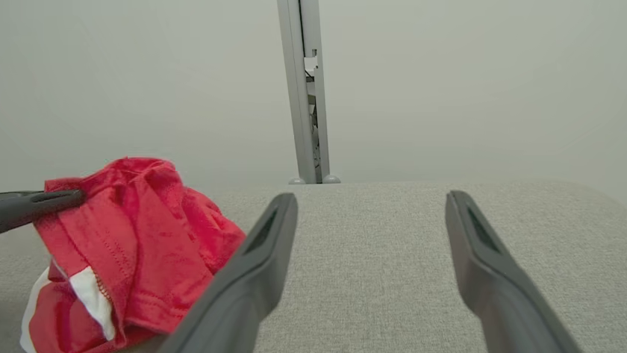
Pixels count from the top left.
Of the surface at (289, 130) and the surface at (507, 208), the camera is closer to the surface at (507, 208).
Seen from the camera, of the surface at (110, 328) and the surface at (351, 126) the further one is the surface at (351, 126).
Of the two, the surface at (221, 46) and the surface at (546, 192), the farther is the surface at (221, 46).
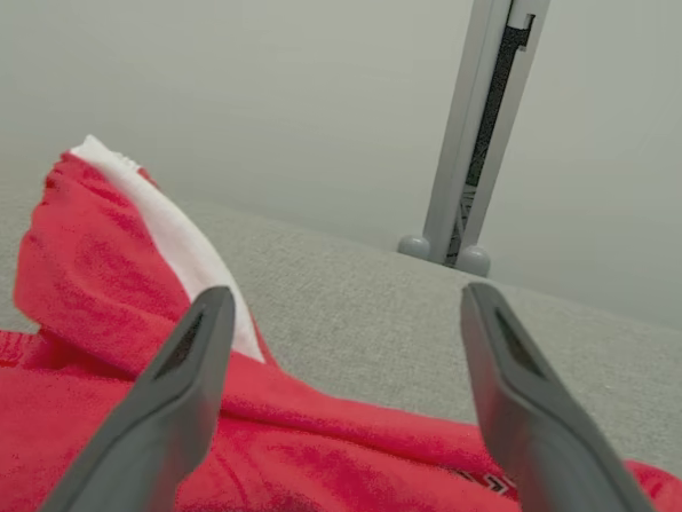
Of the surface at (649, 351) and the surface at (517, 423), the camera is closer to the surface at (517, 423).
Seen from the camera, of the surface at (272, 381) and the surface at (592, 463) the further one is the surface at (272, 381).
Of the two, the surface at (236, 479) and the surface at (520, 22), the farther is the surface at (520, 22).
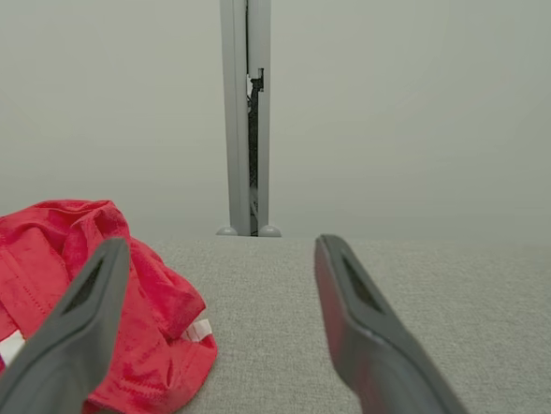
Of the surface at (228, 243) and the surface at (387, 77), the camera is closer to the surface at (228, 243).
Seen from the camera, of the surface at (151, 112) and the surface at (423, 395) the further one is the surface at (151, 112).
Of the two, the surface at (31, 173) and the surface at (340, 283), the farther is the surface at (31, 173).
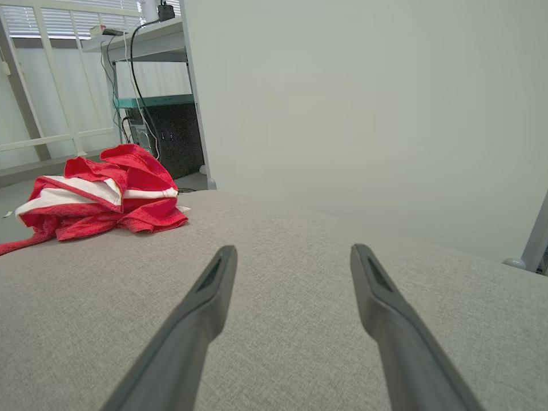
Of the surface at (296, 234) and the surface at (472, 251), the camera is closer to the surface at (296, 234).
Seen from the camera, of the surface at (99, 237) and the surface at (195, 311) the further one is the surface at (99, 237).
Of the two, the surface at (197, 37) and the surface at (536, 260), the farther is the surface at (197, 37).
